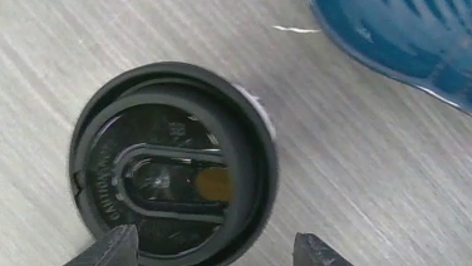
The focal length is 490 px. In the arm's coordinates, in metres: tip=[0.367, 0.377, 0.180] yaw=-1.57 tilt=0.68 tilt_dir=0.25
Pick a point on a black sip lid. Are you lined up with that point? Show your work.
Black sip lid: pixel (175, 153)
Where the gripper would land, going straight down: (233, 211)
Gap right in the picture ≈ -0.023 m
Gap up in the picture ≈ 0.020 m
Picture right, in the arm's axes = (cos(yaw), sin(yaw)) = (cos(-1.57), sin(-1.57)) = (0.001, -1.000)
Picture up, in the arm's axes = (-sin(yaw), cos(yaw)) = (1.000, 0.001)
Move = gap right × picture right + gap up × picture up = -0.023 × (0.001, -1.000) + 0.020 × (1.000, 0.001) = (0.020, 0.023) m
Goal = tip + move = (0.367, 0.377) + (0.020, 0.023) = (0.387, 0.400) m
Distance to move = √(0.020² + 0.023²) = 0.030 m
Lined up (within 0.02 m)? 0.030 ≥ 0.02, so no
